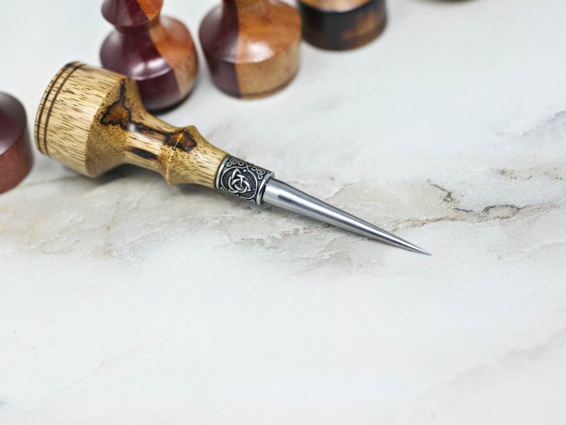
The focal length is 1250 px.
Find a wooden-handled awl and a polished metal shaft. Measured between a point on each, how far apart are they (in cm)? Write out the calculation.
Wooden-handled awl: at (179, 155), depth ≈ 37.5 cm
Polished metal shaft: at (327, 214), depth ≈ 36.4 cm
Gap across the image ≈ 4.7 cm
Depth gap = 37.5 − 36.4 = 1.1 cm
Straight-line distance = √(gap across the image² + depth gap²) = √(4.7² + 1.1²) = 4.8 cm
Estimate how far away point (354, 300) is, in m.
0.356
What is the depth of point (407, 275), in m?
0.357
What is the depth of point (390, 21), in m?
0.435
